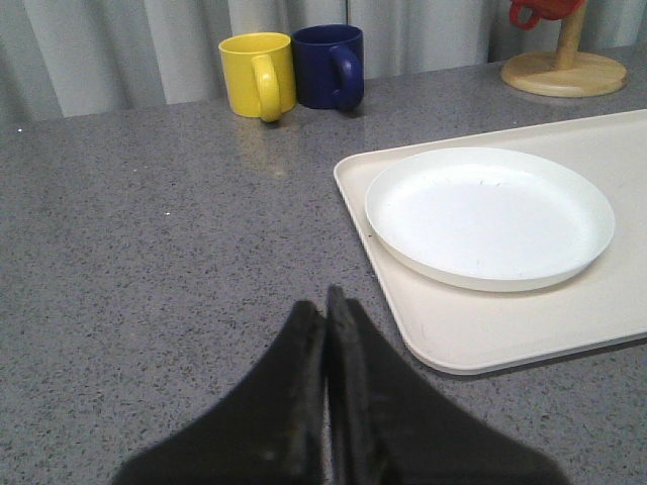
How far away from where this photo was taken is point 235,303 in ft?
1.155

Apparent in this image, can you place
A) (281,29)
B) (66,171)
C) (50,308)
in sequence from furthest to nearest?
(281,29) → (66,171) → (50,308)

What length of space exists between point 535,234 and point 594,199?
0.197 feet

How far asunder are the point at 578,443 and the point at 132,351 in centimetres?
26.4

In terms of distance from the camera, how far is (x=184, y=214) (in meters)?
0.450

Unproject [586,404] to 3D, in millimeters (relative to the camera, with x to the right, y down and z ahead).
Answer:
(142, 100, 271)

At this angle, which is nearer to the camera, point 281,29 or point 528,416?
point 528,416

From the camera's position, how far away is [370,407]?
0.073 metres

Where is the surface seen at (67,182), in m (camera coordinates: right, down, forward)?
(-0.265, -0.039, 0.516)

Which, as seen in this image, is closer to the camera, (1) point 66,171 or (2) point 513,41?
(1) point 66,171

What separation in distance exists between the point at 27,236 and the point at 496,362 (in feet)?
1.298

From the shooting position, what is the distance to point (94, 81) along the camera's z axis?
0.654m

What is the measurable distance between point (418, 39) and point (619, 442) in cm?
58.3

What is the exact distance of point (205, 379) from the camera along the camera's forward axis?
11.82 inches

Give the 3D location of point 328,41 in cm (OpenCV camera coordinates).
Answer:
(0.5, -23.3, 65.0)

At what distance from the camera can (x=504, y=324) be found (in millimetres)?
319

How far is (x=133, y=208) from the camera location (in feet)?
1.523

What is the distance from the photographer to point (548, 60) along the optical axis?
67.9 cm

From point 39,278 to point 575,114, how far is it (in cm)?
56.3

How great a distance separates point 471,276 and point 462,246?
52mm

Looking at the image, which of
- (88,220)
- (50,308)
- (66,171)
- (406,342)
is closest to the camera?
(406,342)

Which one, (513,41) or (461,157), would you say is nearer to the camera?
(461,157)

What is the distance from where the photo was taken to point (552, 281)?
33.6 centimetres
